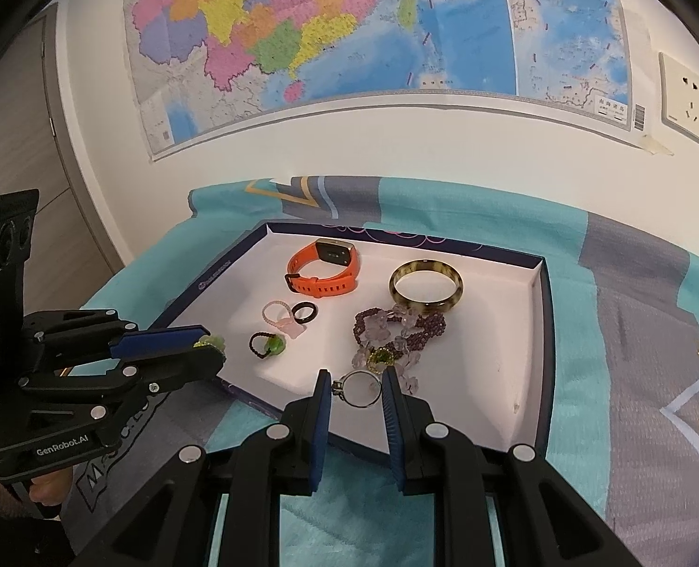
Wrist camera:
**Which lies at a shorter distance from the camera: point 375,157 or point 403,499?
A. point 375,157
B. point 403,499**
B

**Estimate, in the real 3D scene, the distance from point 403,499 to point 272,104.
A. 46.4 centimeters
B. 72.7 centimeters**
A

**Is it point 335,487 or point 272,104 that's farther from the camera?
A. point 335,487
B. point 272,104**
B

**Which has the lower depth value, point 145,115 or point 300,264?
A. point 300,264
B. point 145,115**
A

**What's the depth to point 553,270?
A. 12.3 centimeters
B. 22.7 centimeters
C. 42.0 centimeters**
B

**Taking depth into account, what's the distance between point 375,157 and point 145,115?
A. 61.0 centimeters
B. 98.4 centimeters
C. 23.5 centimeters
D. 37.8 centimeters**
A

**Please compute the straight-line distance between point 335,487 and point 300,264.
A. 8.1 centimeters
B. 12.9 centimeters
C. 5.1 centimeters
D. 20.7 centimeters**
D

